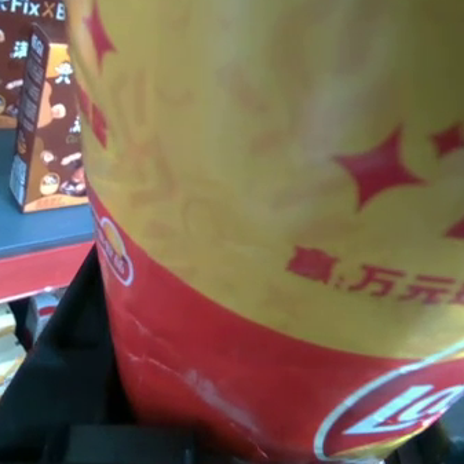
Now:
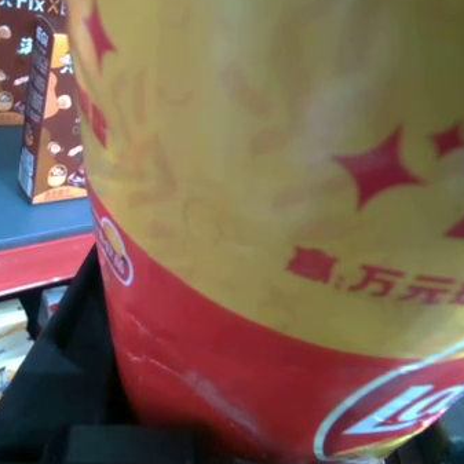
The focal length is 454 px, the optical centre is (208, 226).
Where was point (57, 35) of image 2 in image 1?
[52, 44]
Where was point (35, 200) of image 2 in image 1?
[26, 208]
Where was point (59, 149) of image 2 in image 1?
[52, 158]
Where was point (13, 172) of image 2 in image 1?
[4, 180]
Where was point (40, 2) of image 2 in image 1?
[35, 6]
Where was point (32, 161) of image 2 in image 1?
[24, 170]
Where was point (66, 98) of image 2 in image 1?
[61, 107]
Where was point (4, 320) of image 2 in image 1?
out of view
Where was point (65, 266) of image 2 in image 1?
[56, 276]
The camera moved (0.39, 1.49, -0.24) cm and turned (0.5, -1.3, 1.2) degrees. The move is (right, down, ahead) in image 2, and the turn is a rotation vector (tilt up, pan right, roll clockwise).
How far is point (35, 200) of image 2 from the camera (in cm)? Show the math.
In image 1: (26, 208)
Lens distortion: small
Without the rotation = (26, 208) rotated by (-0.5, 1.3, -1.2) degrees = (38, 216)
Disparity in y = 216 − 200 = 16 px
Pixels from centre = 216 − 226 = -10 px
Depth = (focal length × move down − pixels from centre × move ahead) / disparity = (454 × 1.49 − (-10) × (-0.24)) / 16 = (676.46 − 2.4) / 16 = 674.06 / 16 = 42.1 cm
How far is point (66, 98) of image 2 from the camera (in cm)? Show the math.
In image 1: (61, 107)
Lens distortion: small
Without the rotation = (61, 107) rotated by (-0.5, 1.3, -1.2) degrees = (70, 115)
Disparity in y = 115 − 98 = 17 px
Pixels from centre = 115 − 226 = -111 px
Depth = (focal length × move down − pixels from centre × move ahead) / disparity = (454 × 1.49 − (-111) × (-0.24)) / 17 = (676.46 − 26.64) / 17 = 649.82 / 17 = 38.2 cm
